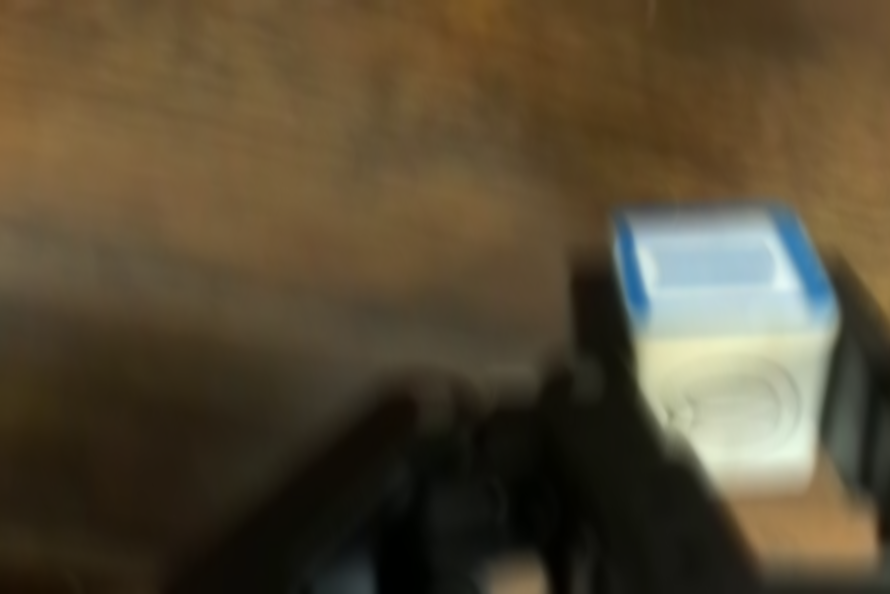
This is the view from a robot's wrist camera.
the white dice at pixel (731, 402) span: 0.039 metres
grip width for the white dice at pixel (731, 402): 0.028 metres
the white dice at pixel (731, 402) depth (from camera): 0.147 metres
